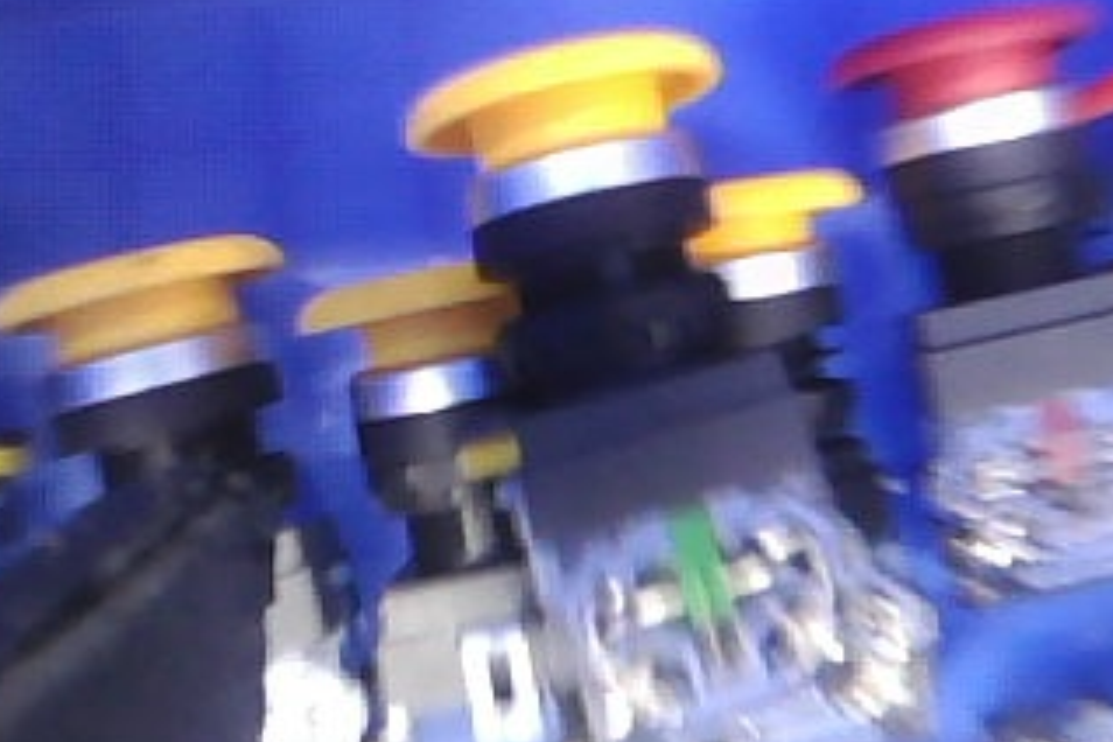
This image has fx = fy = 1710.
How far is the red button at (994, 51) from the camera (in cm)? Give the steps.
True size ≈ 3.0 cm
Opposite edges: (875, 83), (1092, 26)
Apparent size = sqrt((1092 - 875)^2 + (83 - 26)^2) = 224 px
Depth = focal length * true size / apparent size = 1710 * 3.0 / 224 = 22.9 cm
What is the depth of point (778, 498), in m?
0.190
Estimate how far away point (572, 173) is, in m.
0.192
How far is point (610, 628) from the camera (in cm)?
18.5
